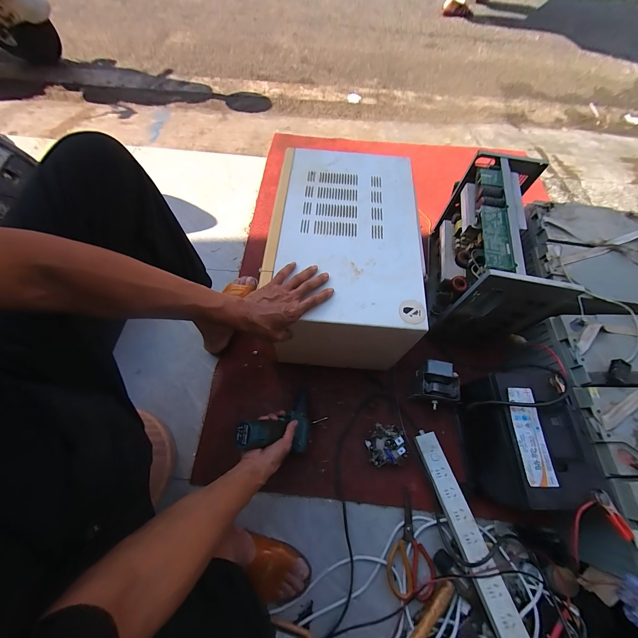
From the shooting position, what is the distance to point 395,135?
1.309m

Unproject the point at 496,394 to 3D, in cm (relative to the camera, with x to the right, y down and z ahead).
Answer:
(38.2, 16.3, 59.4)

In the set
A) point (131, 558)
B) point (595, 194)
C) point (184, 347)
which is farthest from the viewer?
point (595, 194)

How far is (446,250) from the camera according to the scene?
2.706 feet

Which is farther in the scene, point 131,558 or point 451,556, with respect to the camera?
point 451,556

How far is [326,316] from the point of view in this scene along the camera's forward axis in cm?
52.6

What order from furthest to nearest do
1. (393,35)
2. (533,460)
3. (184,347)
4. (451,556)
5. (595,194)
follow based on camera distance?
1. (393,35)
2. (595,194)
3. (184,347)
4. (451,556)
5. (533,460)

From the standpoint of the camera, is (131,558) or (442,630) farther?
(442,630)

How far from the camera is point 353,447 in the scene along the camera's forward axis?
69.7cm

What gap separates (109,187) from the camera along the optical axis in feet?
1.637

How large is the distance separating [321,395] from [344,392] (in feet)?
0.210

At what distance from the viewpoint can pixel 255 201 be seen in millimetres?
1076

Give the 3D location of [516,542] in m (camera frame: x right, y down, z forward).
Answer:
(0.436, 0.494, 0.609)

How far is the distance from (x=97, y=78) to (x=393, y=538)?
2437 mm

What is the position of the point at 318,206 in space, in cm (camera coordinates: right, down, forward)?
(0.0, -26.8, 65.5)

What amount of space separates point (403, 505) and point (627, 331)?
65.1cm

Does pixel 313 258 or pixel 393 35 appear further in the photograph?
pixel 393 35

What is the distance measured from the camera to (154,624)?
0.281 m

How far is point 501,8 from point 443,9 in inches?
15.24

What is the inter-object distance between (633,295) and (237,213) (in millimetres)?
1184

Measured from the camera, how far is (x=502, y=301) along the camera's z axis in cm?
61.5

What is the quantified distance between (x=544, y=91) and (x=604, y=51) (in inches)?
26.19

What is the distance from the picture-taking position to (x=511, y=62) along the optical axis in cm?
160.5
